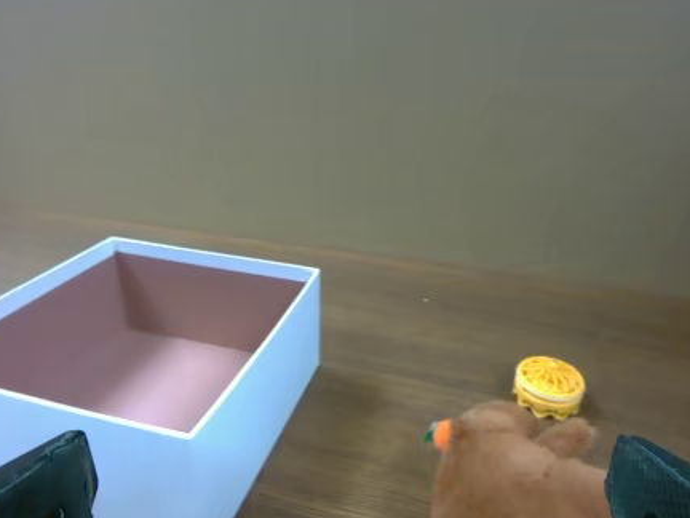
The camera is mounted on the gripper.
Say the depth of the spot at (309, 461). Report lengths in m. ~0.342 m
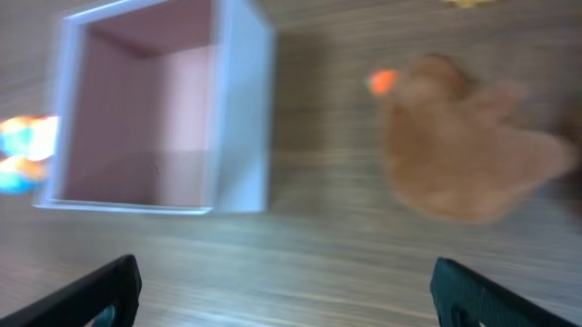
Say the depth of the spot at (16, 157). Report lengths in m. ~0.390 m
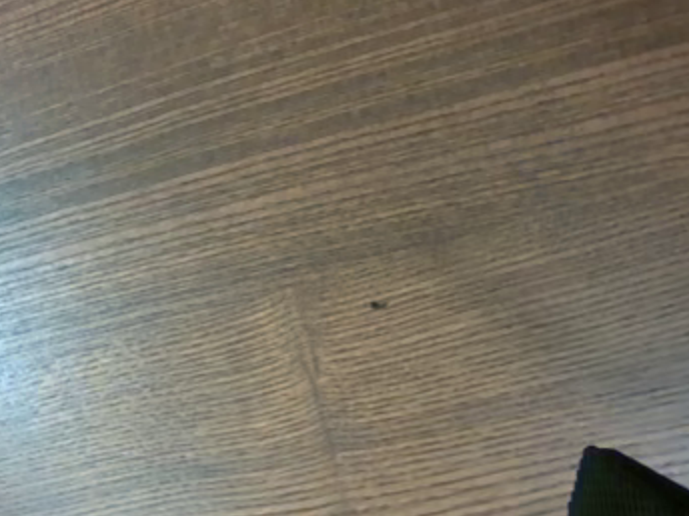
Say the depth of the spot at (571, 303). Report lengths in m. ~0.209 m
